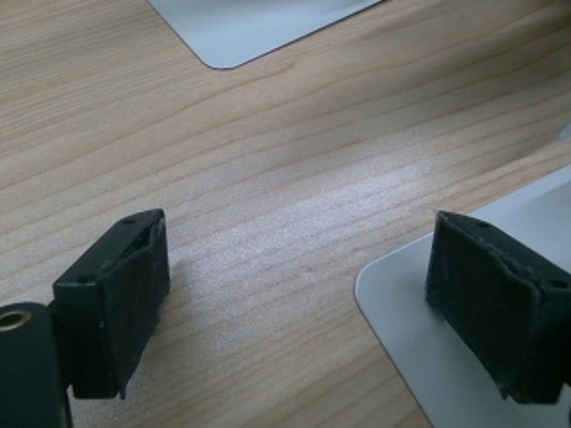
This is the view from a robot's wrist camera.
How much distance separates the camera from the surface at 559,68? A rough figure will do. Around 16 cm.
Along the viewing direction, how far away is the surface at 338,386? A rough figure will do. Around 10 cm.
Give an estimate of the distance between the surface at 554,168 and the surface at 338,386. A rough figure will do. Around 10 cm.
Which is nearer to us in this shot, the surface at 118,47 or the surface at 391,236? The surface at 391,236.
please estimate depth for the surface at 554,168
A rough figure will do. Around 13 cm.
For the log: distance between the surface at 559,68 and the surface at 386,296? A rough figure will do. Around 12 cm.
Estimate the camera's range to the surface at 491,139. A rough figure will do. Around 14 cm.
